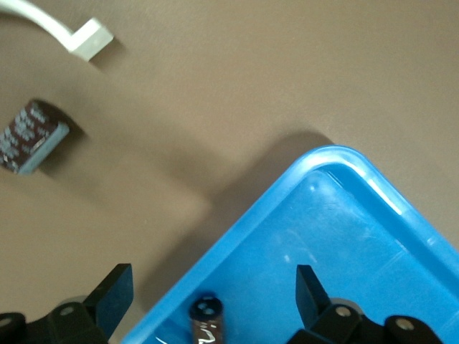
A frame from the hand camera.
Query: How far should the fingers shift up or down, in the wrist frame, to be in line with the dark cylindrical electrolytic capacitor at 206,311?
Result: 2.2 inches down
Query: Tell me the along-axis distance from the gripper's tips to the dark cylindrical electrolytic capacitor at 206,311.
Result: 2.4 inches
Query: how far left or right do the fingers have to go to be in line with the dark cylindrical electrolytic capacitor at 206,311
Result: 0.4 inches left
